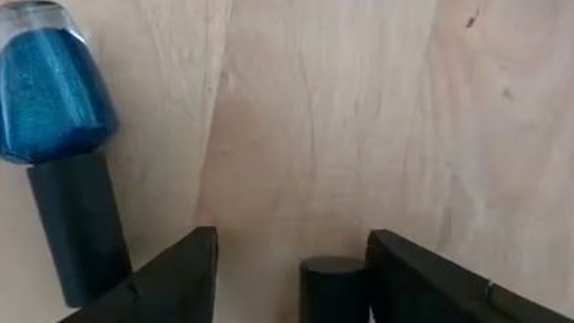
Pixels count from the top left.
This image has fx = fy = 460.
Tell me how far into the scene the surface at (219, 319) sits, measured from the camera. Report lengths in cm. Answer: About 10.1cm.
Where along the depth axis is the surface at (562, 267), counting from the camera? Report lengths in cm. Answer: About 11.4cm.
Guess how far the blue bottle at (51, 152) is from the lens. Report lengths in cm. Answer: About 7.8cm.
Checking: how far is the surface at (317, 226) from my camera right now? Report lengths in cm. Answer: About 10.3cm.
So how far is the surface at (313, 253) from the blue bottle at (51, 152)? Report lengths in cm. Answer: About 5.9cm.
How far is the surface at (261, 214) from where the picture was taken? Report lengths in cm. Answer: About 10.0cm.
